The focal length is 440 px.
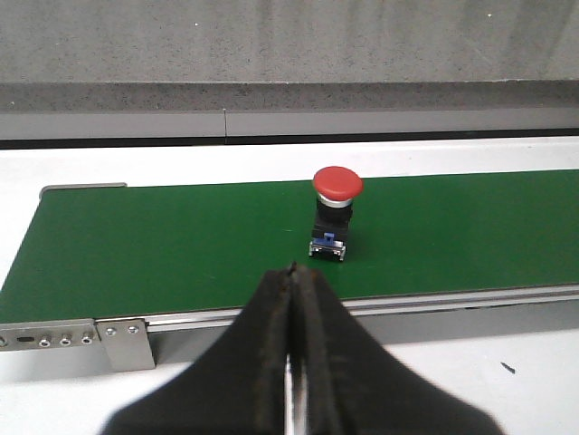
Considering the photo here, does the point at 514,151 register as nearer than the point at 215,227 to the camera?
No

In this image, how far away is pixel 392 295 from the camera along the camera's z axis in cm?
35.2

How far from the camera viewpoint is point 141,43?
0.613 metres

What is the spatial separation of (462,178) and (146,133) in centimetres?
40.0

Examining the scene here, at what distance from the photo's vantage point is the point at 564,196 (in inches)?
17.93

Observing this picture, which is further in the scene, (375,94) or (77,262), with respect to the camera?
(375,94)

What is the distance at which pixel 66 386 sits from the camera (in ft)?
1.155

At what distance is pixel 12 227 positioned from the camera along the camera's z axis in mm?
477

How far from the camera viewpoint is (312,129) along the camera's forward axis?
2.037ft

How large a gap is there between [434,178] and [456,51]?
28.8 cm

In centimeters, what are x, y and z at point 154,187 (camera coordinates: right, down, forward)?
(-13.3, -1.0, 43.5)

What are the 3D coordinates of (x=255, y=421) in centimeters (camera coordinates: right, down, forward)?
(-0.4, 2.8, 5.7)

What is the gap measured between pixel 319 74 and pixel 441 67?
17.3cm

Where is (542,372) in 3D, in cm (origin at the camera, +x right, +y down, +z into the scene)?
(21.6, 14.9, 38.3)

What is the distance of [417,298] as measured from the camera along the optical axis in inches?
13.97

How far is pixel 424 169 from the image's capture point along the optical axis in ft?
1.946

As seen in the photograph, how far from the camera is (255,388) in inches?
2.59

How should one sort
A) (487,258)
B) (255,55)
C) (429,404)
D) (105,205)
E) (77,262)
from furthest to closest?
1. (255,55)
2. (105,205)
3. (487,258)
4. (77,262)
5. (429,404)

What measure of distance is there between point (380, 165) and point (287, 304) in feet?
1.692

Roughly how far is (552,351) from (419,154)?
0.986 feet

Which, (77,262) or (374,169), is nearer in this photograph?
(77,262)

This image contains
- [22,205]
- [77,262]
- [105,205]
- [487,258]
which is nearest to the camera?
[77,262]

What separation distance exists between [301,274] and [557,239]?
1.249ft
